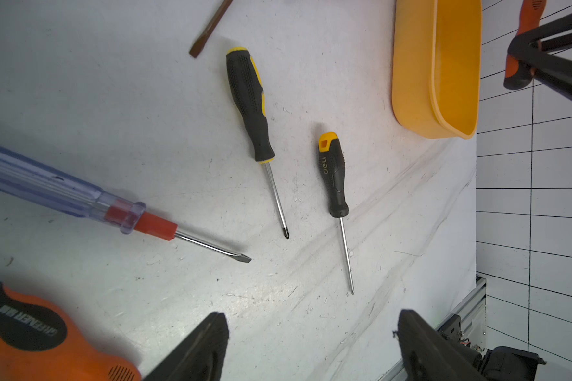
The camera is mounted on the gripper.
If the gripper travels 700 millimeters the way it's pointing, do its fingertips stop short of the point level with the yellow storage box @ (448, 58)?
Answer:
No.
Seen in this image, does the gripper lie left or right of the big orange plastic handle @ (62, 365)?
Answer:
Right.
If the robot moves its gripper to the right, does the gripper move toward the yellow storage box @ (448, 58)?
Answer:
Yes.
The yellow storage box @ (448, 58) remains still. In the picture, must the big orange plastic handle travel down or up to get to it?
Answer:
Up.
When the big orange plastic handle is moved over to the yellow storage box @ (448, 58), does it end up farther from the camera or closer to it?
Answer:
Farther.
